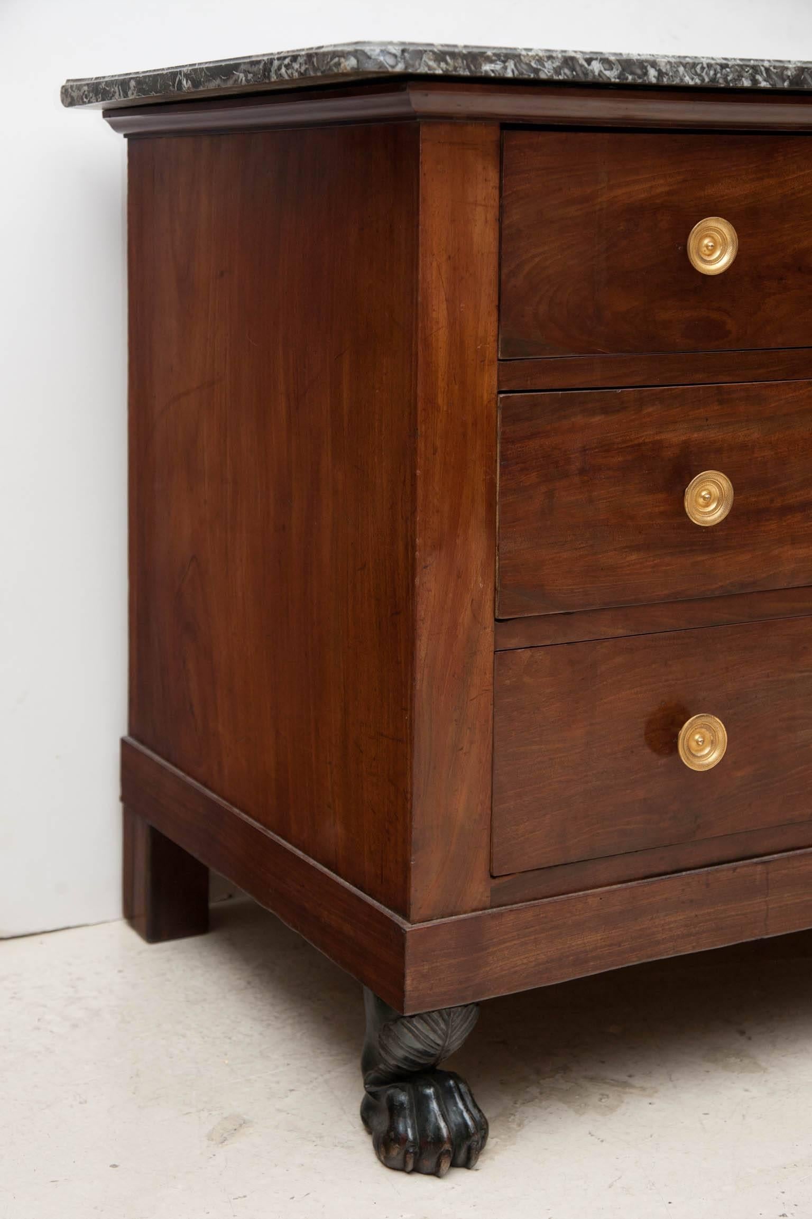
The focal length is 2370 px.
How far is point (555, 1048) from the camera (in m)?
2.065
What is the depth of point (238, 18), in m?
2.263
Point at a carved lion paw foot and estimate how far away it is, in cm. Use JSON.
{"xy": [424, 1123], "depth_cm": 186.5}
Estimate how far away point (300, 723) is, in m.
1.940
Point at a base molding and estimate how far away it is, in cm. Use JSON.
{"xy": [269, 870], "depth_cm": 199.9}
